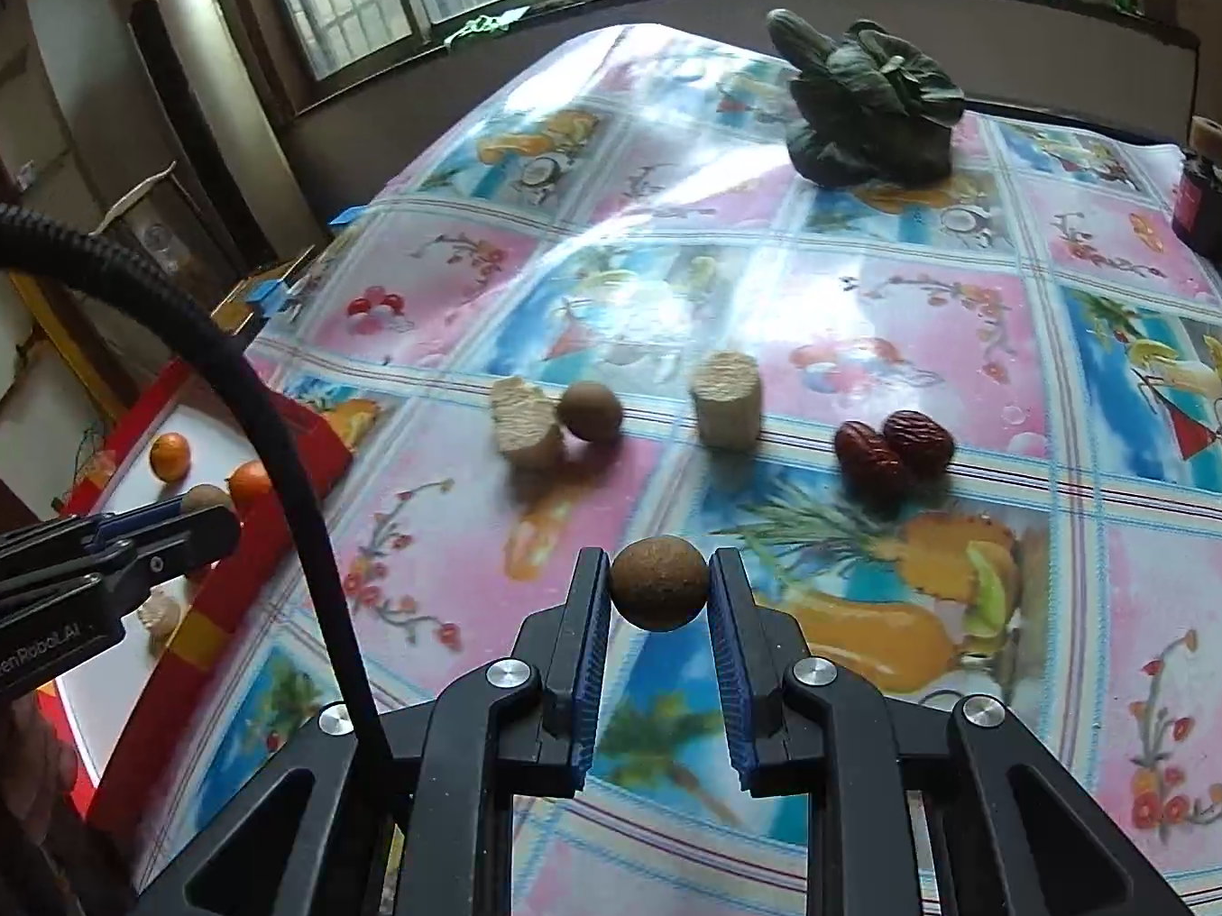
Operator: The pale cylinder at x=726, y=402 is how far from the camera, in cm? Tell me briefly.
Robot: Measured from the camera, the pale cylinder at x=726, y=402 is 19.2 cm away.
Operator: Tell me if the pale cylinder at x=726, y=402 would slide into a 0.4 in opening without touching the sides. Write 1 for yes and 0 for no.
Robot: 0
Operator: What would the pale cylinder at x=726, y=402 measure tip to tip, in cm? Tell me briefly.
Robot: End to end, the pale cylinder at x=726, y=402 spans about 3.7 cm.
